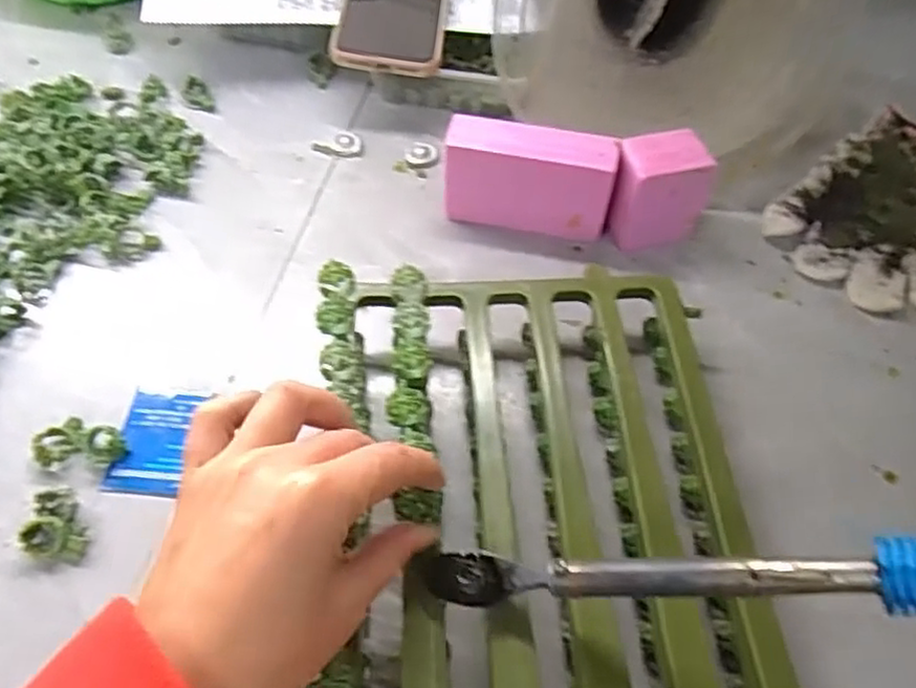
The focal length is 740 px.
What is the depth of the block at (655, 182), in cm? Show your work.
Endpoints: (661, 132), (661, 244)
True span ≈ 7.5 cm
Span in pixels = 244 - 132 = 112 px
Distance from the camera = focal length * true span / span in pixels = 740 * 7.5 / 112 = 49.6 cm
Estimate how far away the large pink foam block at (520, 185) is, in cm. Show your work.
Endpoints: (444, 164), (612, 192)
True span ≈ 11.3 cm
Span in pixels = sqrt((612 - 444)^2 + (192 - 164)^2) = 170 px
Distance from the camera = focal length * true span / span in pixels = 740 * 11.3 / 170 = 49.2 cm
